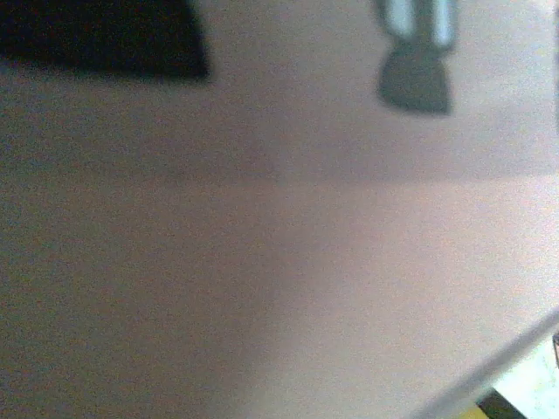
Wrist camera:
Q: How far away from the viewer does the point at (355,371) sit?
A: 7 cm
Q: Looking at this photo, what's the depth of the point at (211,377)?
A: 7 cm
Q: From where this photo was taken, how far away is the point at (396,375)?
A: 6 cm
Q: The point at (322,326) vs the point at (417,402): is the first one farther from the camera? Answer yes or no.
A: yes
Q: I want to know how far the point at (203,366) is from the camera.
A: 7 cm
Q: How far does the point at (224,372) lie from the point of view of this shot?
A: 7 cm
